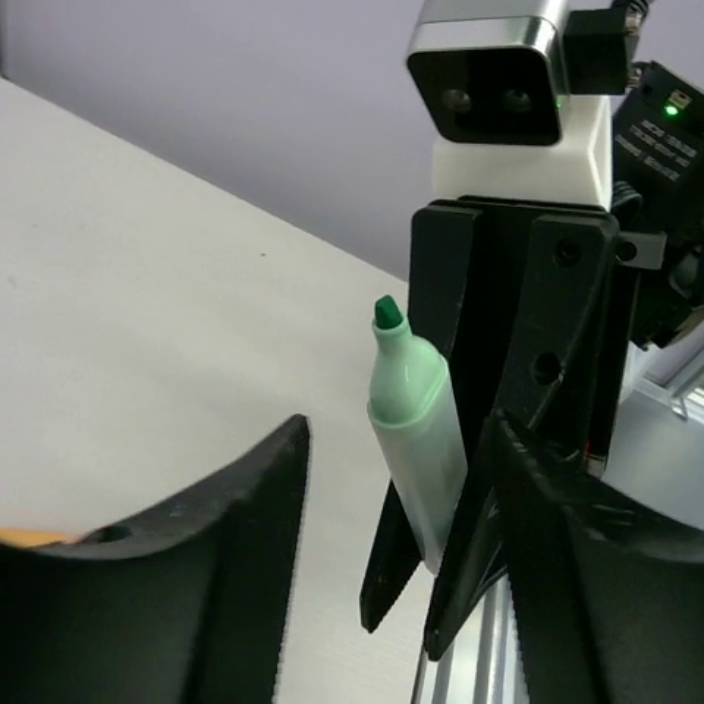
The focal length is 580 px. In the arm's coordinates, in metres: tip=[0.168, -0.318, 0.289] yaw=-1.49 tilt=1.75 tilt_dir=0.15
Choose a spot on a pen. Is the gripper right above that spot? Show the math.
Pen: at (417, 440)
Going straight down, the gripper lands at: (396, 426)
Error right in the picture ≈ 0.001 m
Error up in the picture ≈ -0.014 m
Picture right, in the arm's axes = (cos(yaw), sin(yaw)) = (cos(-1.49), sin(-1.49)) = (0.081, -0.997)
Picture up, in the arm's axes = (-sin(yaw), cos(yaw)) = (0.997, 0.081)
Move = error right * picture right + error up * picture up = 0.001 * (0.081, -0.997) + (-0.014) * (0.997, 0.081) = (-0.014, -0.002) m
Goal = tip + move = (0.168, -0.318) + (-0.014, -0.002) = (0.154, -0.320) m
Length of the move = sqrt((-0.014)^2 + (-0.002)^2) = 0.014 m
Lined up (within 0.02 m)? 0.014 < 0.02, so yes
